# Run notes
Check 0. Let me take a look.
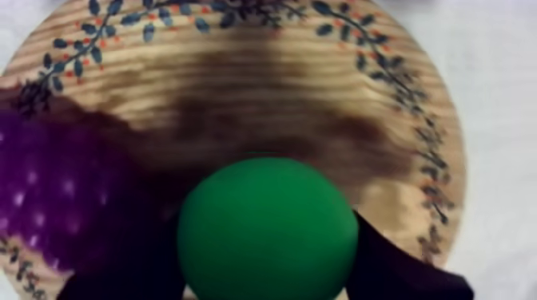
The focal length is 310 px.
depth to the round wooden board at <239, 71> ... 0.133 meters
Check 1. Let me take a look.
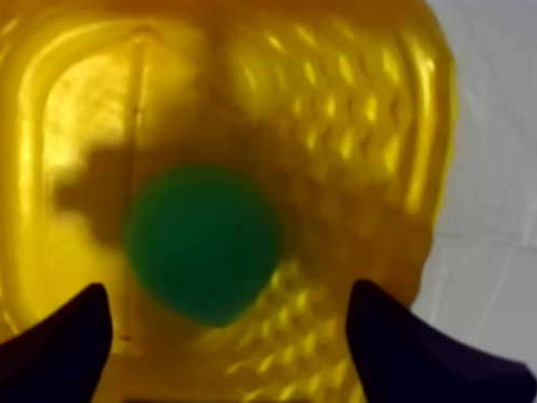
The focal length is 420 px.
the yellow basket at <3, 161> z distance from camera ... 0.170 meters
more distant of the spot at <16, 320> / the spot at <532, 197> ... the spot at <532, 197>
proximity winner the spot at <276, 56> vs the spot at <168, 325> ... the spot at <276, 56>
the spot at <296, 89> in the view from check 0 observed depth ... 0.140 meters
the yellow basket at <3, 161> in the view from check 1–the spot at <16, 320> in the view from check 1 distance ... 0.087 meters
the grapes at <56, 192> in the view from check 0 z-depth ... 0.095 meters
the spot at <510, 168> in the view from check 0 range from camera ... 0.187 meters
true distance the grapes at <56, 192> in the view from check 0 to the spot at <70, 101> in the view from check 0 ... 0.047 meters
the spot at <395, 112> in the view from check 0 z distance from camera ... 0.149 meters
